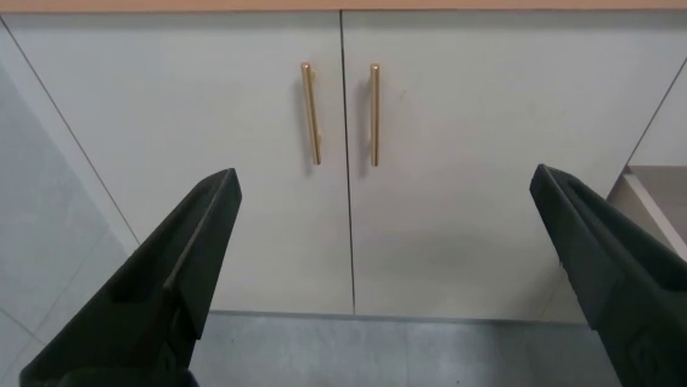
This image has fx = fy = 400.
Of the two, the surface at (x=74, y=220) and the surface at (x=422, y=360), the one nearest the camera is the surface at (x=74, y=220).
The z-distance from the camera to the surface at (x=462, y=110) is 0.514 meters.
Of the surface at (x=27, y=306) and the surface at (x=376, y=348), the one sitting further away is the surface at (x=376, y=348).
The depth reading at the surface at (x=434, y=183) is 0.602 meters.
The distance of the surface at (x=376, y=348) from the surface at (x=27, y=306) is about 0.663 meters.
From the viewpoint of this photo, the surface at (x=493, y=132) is 0.535 meters away.
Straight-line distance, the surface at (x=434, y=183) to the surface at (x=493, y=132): 0.116 meters.
